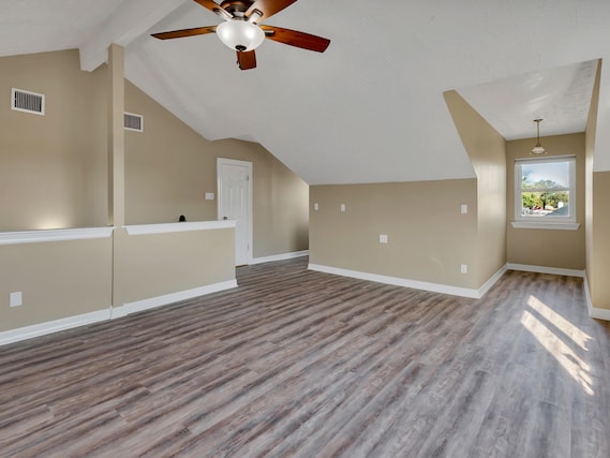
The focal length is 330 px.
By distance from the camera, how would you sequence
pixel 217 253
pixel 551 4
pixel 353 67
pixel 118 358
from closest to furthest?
pixel 551 4, pixel 118 358, pixel 353 67, pixel 217 253

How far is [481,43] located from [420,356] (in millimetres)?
2668

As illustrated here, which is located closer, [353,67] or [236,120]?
[353,67]

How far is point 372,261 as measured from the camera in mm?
5624

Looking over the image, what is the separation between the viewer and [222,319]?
3754 mm

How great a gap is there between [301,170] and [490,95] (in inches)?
128

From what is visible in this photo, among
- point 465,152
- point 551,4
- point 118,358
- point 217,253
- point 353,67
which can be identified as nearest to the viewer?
point 551,4

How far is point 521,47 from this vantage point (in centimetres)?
264

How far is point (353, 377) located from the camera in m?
2.49

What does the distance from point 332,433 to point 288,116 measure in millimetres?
3940

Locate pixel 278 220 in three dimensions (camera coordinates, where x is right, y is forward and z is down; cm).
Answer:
(-60, 760, -20)

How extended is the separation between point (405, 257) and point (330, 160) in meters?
1.98

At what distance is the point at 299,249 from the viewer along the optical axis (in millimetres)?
8136

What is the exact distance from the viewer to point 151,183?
215 inches

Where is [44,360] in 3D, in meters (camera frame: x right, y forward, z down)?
(-2.13, 2.82, 1.08)

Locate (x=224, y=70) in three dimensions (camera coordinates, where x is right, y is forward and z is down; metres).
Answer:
(-0.99, 4.18, -1.97)

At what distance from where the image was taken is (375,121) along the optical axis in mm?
4195

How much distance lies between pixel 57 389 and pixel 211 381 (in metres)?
1.04

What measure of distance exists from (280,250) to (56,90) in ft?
15.7

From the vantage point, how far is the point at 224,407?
2144 millimetres

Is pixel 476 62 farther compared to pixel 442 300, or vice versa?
pixel 442 300

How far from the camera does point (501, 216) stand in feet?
19.8
